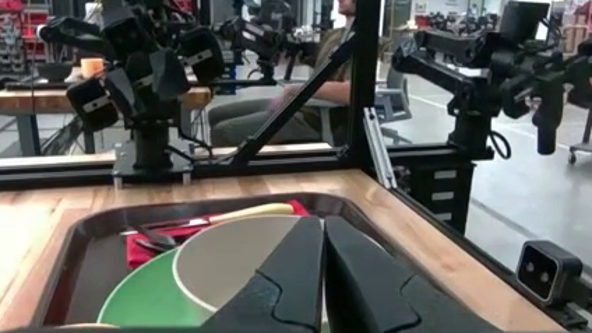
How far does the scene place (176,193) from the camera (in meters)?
0.697

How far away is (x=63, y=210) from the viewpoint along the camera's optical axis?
24.59 inches

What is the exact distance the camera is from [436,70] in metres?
0.890

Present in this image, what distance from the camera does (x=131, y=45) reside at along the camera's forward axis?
55.2 cm

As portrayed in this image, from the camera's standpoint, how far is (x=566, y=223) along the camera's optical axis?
2523 millimetres

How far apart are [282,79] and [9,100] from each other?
106.9 centimetres

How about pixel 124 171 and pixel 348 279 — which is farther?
pixel 124 171

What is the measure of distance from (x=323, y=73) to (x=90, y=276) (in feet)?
1.585

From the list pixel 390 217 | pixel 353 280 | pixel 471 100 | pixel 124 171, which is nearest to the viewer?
pixel 353 280

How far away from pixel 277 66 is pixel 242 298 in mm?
1993

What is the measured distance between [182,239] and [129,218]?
9.2 centimetres

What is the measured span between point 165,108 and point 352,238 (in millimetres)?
661

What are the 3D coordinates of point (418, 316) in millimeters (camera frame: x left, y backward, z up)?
(-17, -63, -21)

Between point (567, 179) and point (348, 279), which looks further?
point (567, 179)

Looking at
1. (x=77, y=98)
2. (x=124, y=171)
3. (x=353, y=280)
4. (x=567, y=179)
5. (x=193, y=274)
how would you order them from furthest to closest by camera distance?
(x=567, y=179)
(x=124, y=171)
(x=77, y=98)
(x=193, y=274)
(x=353, y=280)

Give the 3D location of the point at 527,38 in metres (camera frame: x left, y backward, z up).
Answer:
(-0.401, -0.786, 0.222)

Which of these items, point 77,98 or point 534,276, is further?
point 77,98

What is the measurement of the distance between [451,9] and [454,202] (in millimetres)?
4350

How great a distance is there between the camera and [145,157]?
0.735 m

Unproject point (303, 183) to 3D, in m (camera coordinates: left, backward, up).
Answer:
(-0.013, -0.754, -0.029)

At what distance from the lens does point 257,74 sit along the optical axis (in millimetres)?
2022

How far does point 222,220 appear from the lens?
0.572m

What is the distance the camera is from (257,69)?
78.06 inches
